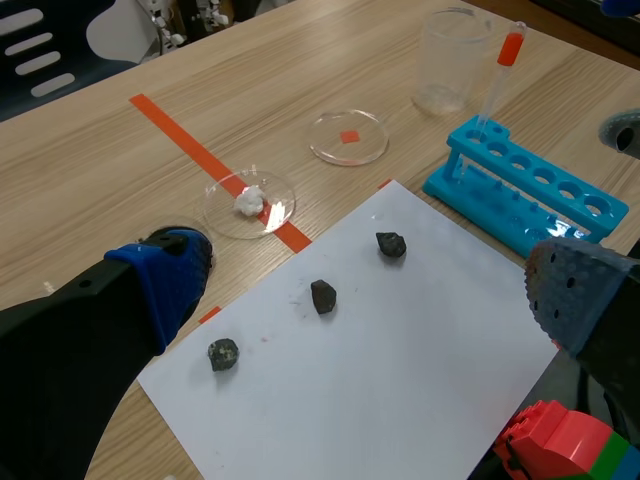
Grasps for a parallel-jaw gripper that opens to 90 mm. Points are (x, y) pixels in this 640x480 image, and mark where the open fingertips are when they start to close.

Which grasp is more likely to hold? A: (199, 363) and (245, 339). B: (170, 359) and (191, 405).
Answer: A

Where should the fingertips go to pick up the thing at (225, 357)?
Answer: [[215, 336], [236, 380]]

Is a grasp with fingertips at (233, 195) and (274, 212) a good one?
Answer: Yes

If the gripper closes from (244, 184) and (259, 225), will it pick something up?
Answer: Yes

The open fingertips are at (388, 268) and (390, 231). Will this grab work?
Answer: Yes

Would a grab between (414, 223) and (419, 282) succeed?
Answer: No

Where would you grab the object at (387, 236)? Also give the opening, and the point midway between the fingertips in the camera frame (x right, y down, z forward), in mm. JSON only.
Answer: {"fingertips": [[391, 221], [393, 280]], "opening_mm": 65, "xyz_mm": [62, 2, 354]}

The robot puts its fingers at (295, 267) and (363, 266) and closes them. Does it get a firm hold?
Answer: No

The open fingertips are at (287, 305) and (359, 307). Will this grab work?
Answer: Yes

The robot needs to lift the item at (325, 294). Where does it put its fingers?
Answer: [[299, 303], [346, 295]]

